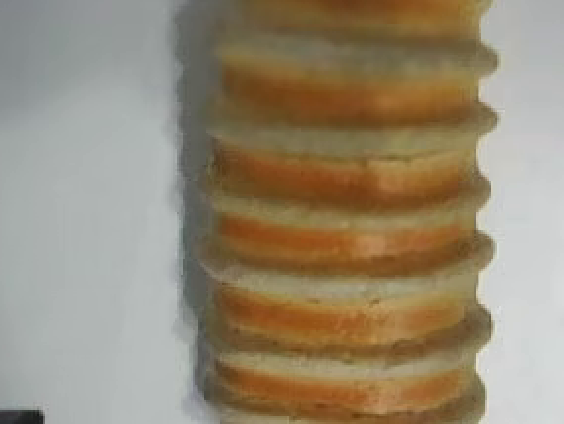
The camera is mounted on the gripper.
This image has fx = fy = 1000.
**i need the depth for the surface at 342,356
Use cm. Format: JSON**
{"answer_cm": 15.8}

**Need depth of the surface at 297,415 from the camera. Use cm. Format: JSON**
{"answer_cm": 16.3}

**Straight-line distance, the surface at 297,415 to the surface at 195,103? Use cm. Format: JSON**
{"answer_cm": 6.1}

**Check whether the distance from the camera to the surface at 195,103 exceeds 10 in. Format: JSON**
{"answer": false}

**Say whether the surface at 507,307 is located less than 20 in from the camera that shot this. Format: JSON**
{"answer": true}

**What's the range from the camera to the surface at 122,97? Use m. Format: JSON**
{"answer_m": 0.186}

